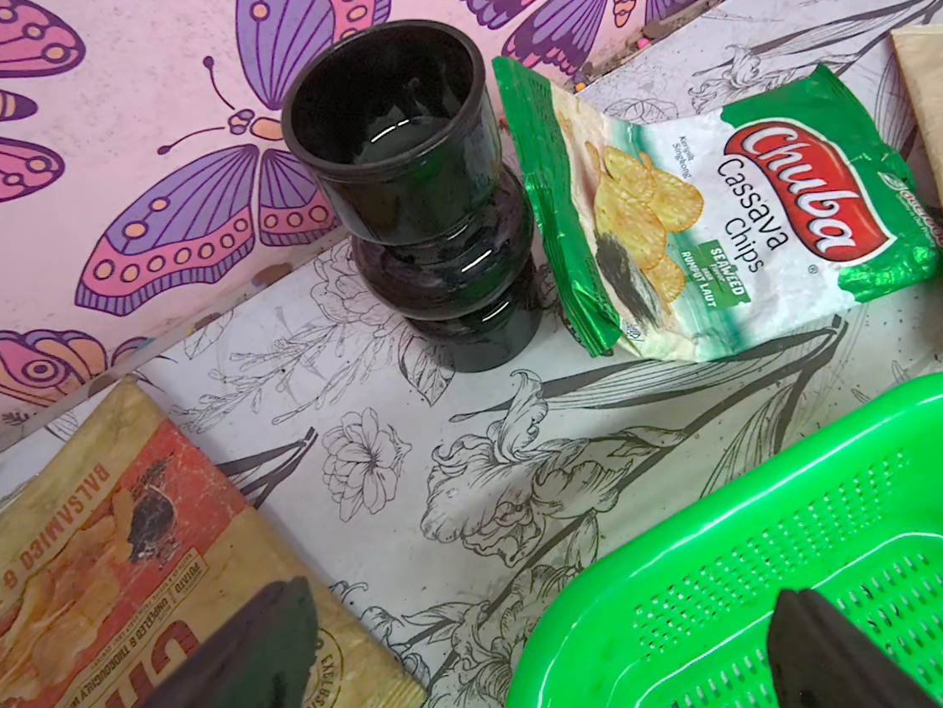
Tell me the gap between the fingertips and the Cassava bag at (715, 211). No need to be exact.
0.34m
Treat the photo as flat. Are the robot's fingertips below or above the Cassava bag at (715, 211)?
below
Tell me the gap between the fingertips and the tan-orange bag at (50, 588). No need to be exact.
0.40m
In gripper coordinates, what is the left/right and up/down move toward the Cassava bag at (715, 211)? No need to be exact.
right by 0.12m and down by 0.04m
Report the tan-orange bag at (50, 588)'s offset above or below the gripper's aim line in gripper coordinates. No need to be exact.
down by 0.21m
